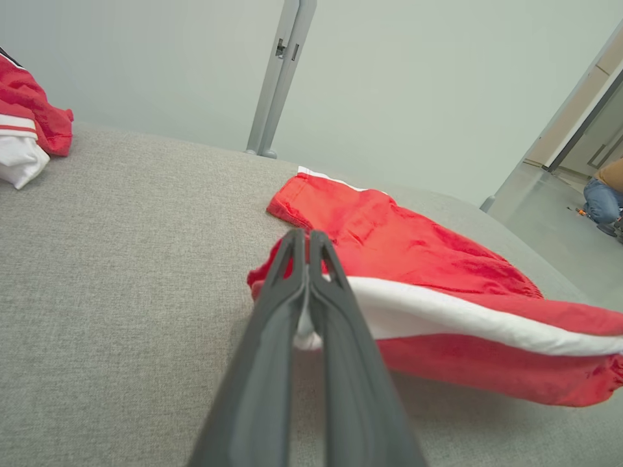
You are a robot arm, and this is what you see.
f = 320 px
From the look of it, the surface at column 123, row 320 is 19 centimeters from the camera.
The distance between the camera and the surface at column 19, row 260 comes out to 19 centimeters.
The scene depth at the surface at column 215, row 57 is 61 centimeters.
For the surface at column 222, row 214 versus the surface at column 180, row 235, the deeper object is the surface at column 222, row 214.
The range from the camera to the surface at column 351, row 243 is 31 centimeters.
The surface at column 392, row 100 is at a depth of 82 centimeters.
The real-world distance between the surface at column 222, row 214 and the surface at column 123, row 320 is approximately 14 centimeters.
